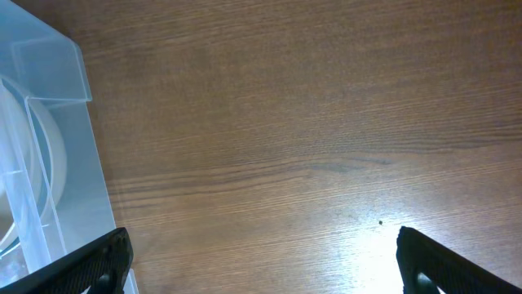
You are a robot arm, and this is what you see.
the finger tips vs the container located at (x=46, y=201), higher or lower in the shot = lower
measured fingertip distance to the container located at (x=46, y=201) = 21.1cm
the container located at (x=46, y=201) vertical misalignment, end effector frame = 5.9cm down
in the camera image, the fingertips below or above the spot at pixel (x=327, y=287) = above
